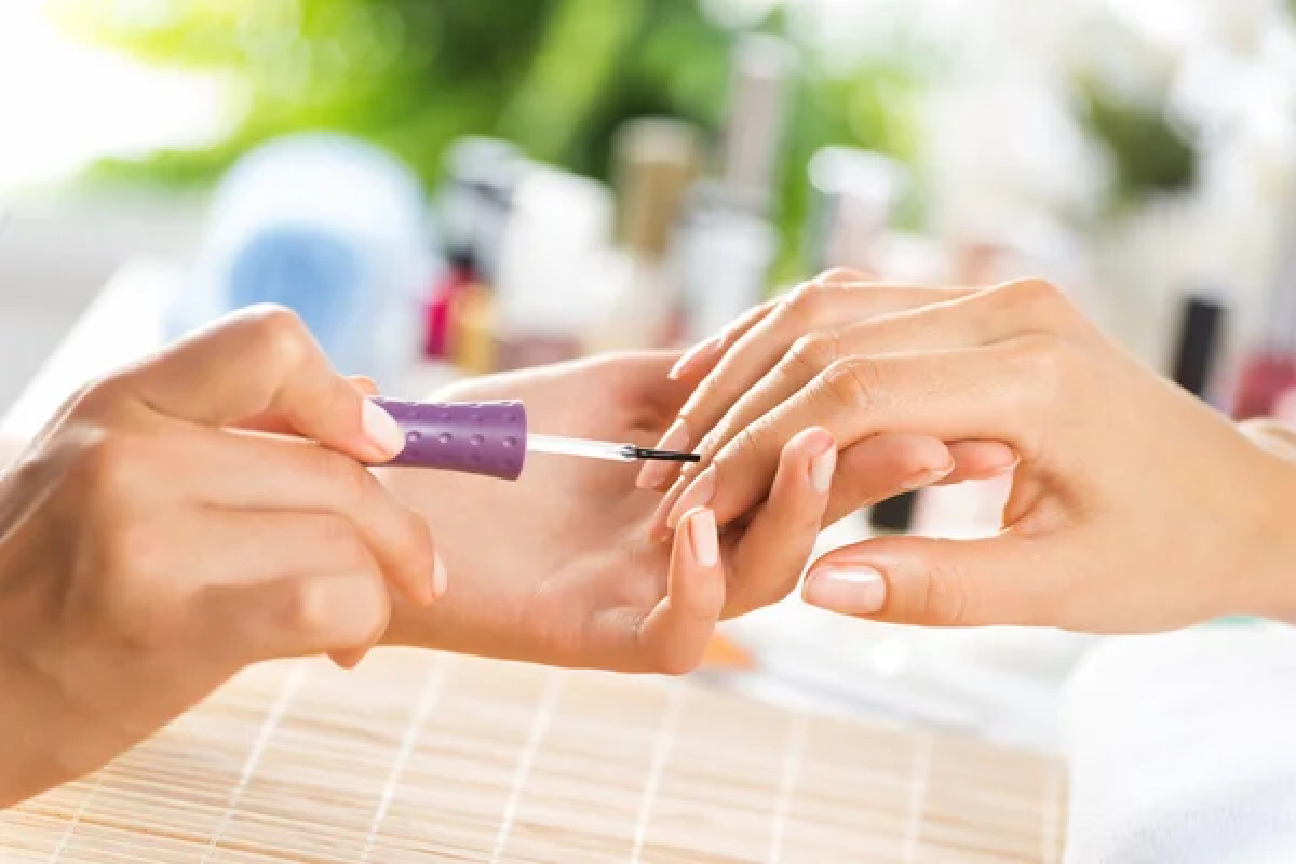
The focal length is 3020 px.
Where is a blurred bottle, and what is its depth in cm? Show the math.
Position in the image: (737, 195)
Endpoints: (705, 338), (772, 37)
Apparent span = √((772 - 705)² + (338 - 37)²) = 308 px
Real span ≈ 9.6 cm
Distance from the camera = focal length · real span / apparent span = 3020 · 9.6 / 308 = 94.1 cm
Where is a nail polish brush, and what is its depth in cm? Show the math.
Position in the image: (495, 437)
Endpoints: (374, 402), (698, 459)
Apparent span = √((698 - 374)² + (459 - 402)²) = 329 px
Real span ≈ 6.0 cm
Distance from the camera = focal length · real span / apparent span = 3020 · 6.0 / 329 = 55.1 cm
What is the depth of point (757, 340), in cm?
62.8
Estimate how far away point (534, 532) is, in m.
0.639
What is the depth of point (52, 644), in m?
0.519
